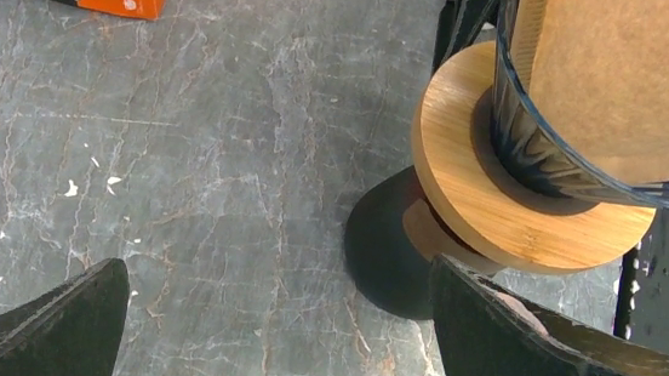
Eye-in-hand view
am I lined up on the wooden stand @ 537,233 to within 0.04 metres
No.
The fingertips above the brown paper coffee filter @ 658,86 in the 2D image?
No.
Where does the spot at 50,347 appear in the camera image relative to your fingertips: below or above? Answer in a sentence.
In the camera image, the spot at 50,347 is below the fingertips.
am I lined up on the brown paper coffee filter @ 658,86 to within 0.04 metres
No.
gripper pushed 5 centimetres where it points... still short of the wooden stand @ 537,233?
No.
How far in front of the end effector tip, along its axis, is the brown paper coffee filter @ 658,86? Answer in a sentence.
Only counting the approach direction, the brown paper coffee filter @ 658,86 is forward of the fingertip plane by 17 millimetres.
